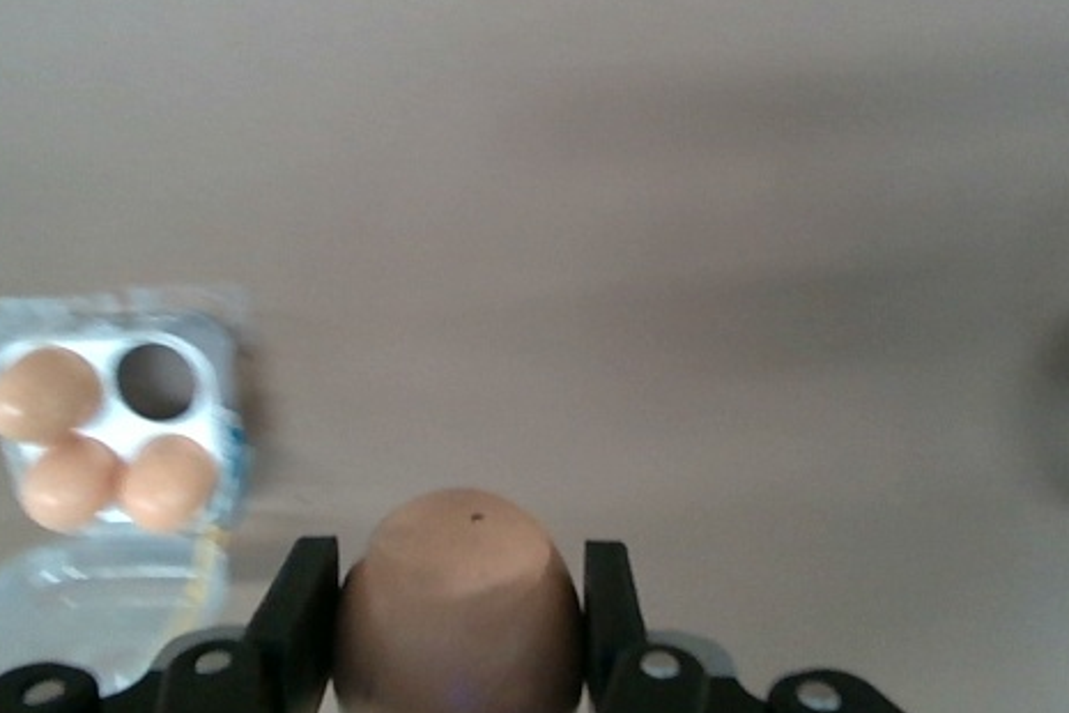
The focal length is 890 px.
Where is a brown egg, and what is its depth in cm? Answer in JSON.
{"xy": [44, 394], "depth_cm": 38.4}
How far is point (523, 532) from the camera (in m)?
0.160
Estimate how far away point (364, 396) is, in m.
0.431
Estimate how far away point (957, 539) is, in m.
0.440
